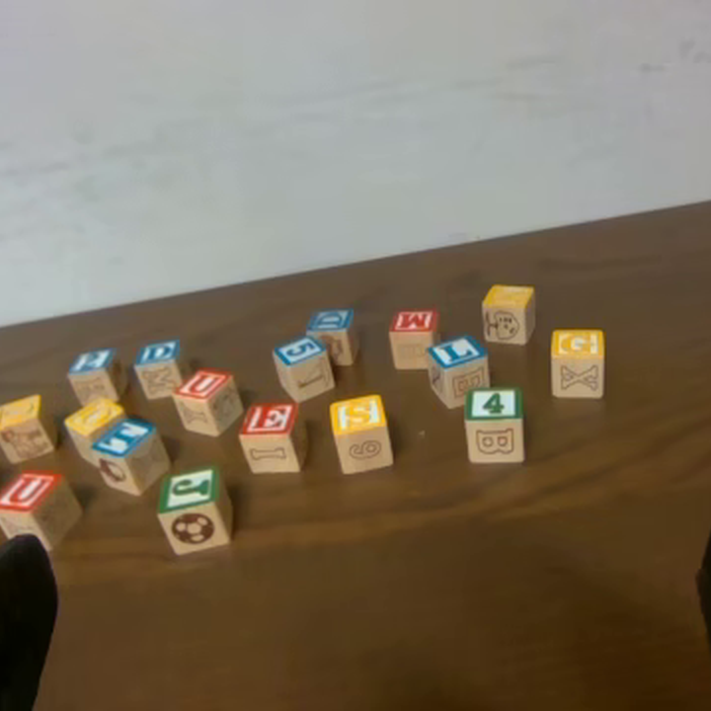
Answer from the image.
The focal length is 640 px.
* **spatial distance the red-faced cube @ (275, 433) to the green-faced cube @ (494, 403) (centimetres):** 12.3
* **width of the red-faced cube @ (275, 433) in scene (centimetres):** 3.6
* **the green-faced cube @ (494, 403) real width (centimetres):** 2.9
